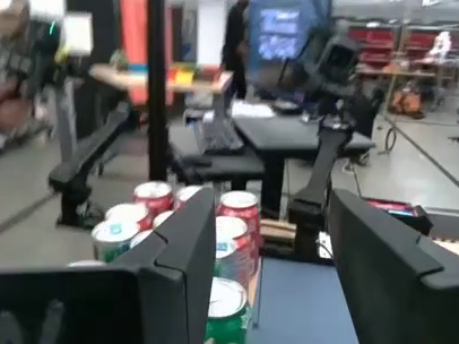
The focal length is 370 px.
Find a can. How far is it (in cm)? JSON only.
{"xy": [112, 232], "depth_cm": 39.8}
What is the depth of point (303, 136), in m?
1.429
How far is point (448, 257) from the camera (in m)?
0.066
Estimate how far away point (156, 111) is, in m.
0.755
